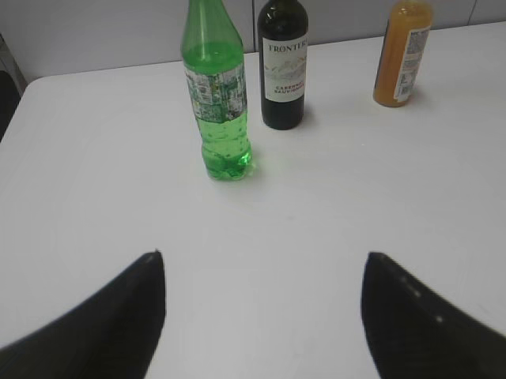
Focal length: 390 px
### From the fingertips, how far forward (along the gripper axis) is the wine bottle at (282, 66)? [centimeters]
39.2 centimeters

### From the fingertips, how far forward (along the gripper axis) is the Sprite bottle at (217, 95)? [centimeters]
29.6 centimeters

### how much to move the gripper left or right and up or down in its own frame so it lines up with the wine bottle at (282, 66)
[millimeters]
28 millimeters right; 34 millimeters up

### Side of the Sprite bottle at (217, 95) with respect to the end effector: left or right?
Left

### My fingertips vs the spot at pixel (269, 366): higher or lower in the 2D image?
Higher

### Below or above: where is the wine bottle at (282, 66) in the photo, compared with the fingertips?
Above

